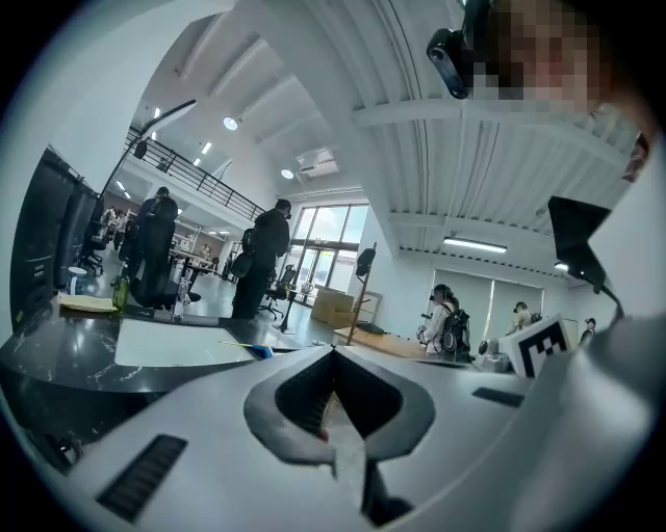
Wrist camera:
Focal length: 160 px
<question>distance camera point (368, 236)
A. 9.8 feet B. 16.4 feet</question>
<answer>B</answer>
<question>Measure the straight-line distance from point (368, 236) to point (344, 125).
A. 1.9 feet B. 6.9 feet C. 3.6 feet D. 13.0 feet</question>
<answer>D</answer>
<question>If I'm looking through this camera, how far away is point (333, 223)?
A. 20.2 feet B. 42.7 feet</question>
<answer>A</answer>
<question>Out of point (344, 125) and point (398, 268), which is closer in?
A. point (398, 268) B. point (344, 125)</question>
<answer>B</answer>
